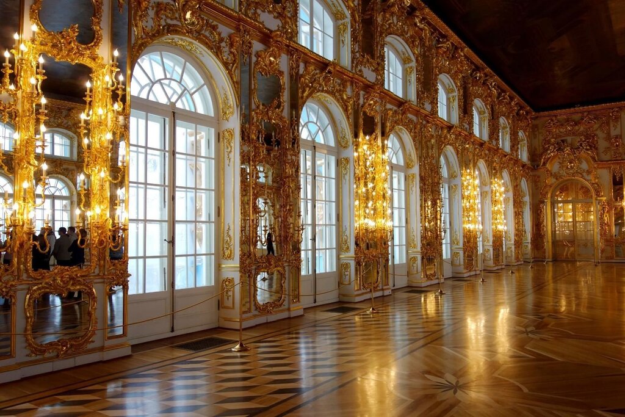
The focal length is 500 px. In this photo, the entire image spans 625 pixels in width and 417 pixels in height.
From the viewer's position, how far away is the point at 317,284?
1009 centimetres

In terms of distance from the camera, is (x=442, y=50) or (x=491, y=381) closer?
(x=491, y=381)

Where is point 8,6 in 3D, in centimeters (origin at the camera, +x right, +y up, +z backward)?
(-306, 203, -508)

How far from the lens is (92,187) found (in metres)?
5.75

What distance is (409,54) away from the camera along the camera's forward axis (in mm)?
13641

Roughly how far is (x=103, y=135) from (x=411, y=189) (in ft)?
31.2

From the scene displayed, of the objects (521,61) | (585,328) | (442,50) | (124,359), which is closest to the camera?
(124,359)

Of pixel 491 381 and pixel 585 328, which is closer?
pixel 491 381

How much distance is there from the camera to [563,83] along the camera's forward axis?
21500 mm

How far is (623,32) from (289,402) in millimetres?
17038

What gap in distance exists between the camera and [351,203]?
423 inches

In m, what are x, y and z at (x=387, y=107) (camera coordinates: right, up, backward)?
(1.84, 2.47, -12.30)

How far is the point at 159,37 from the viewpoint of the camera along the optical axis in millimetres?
6699

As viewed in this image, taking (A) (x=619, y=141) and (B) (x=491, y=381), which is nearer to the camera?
(B) (x=491, y=381)

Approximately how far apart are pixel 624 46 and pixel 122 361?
1866 cm

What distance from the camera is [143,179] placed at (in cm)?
679

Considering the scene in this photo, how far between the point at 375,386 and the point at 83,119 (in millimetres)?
4237

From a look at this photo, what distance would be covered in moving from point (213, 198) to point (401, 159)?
23.3 feet

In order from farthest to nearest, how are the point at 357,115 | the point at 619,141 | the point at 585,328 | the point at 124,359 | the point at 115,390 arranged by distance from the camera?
the point at 619,141, the point at 357,115, the point at 585,328, the point at 124,359, the point at 115,390

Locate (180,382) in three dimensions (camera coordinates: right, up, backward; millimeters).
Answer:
(-1275, -1687, -4895)

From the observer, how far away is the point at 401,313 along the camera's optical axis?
9109mm

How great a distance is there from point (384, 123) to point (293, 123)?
3.74 metres

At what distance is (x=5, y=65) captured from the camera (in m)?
5.03
